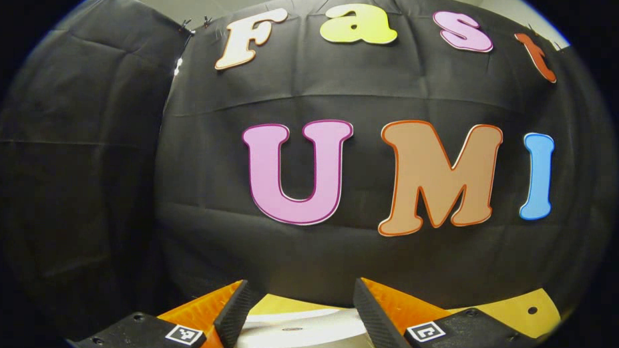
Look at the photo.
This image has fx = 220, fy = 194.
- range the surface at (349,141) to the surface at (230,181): 14 inches.
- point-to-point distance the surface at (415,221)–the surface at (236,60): 30 inches.
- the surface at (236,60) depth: 23 inches.
